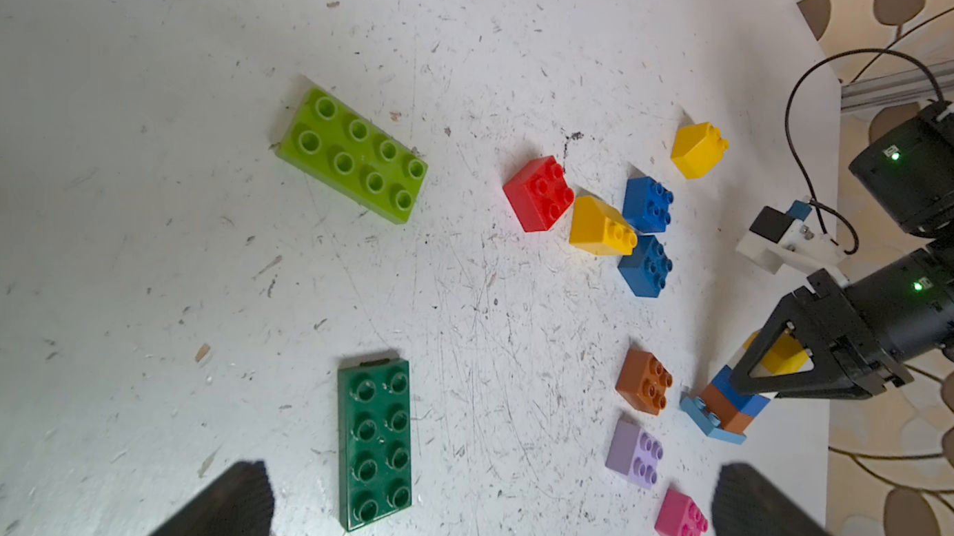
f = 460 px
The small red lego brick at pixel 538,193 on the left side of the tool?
nope
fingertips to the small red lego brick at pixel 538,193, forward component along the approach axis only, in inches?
7.2
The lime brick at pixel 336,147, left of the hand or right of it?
left
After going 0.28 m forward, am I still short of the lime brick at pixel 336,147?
nope
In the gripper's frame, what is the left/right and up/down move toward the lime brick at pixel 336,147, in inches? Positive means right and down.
(-2.7, -1.0)
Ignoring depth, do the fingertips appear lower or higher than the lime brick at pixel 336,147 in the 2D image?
lower
